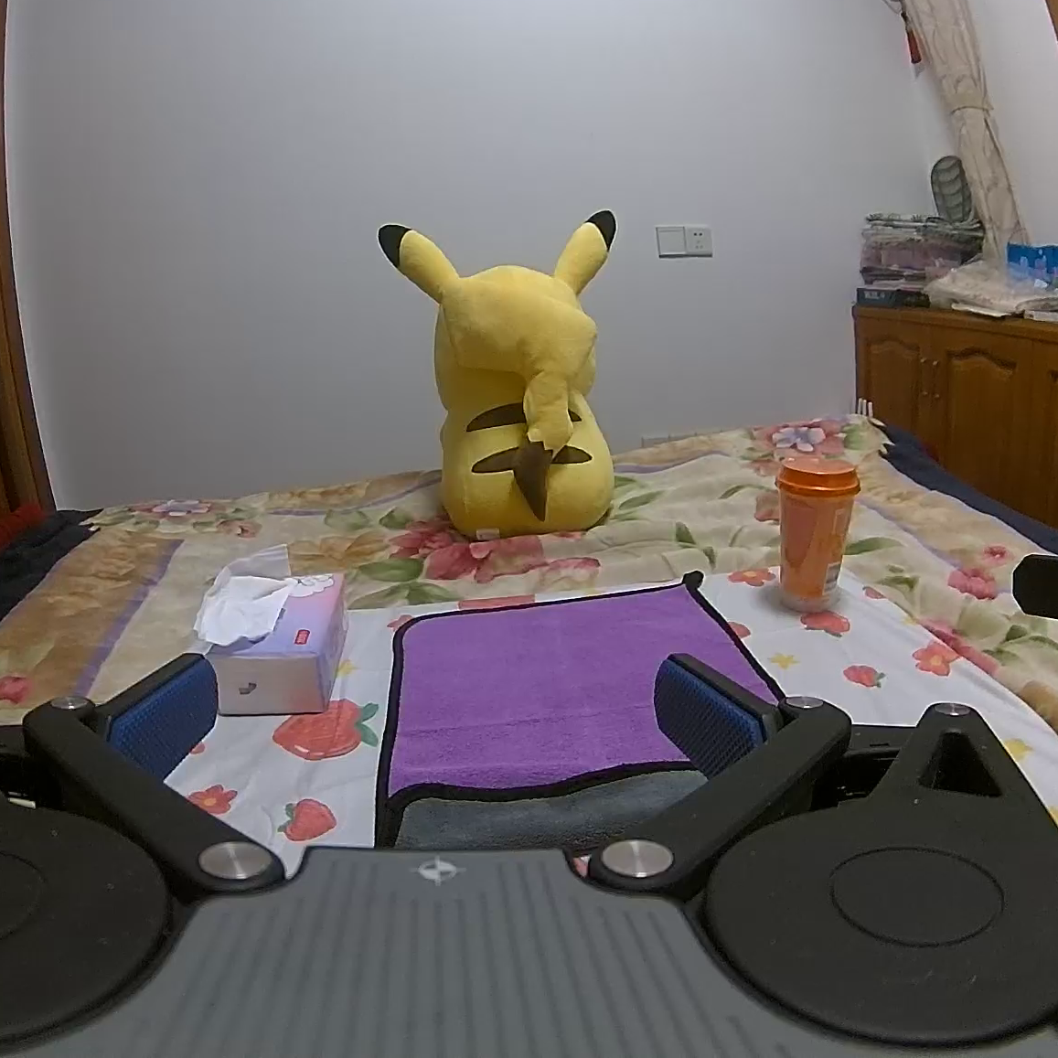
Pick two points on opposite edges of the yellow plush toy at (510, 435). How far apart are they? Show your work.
True span ≈ 35.1 cm
Edges: (499, 266), (517, 533)
Span in the image = √((517 − 499)² + (533 − 266)²) = 268 px
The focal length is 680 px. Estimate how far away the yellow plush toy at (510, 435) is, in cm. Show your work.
Distance from the camera = focal length × true span / span in the image = 680 × 35.1 / 268 = 89.1 cm
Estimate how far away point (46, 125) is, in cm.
157.3
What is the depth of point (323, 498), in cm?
112.9
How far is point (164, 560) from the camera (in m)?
0.873
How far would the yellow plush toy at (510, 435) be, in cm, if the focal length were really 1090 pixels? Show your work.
Distance from the camera = focal length × true span / span in the image = 1090 × 35.1 / 268 = 142.8 cm
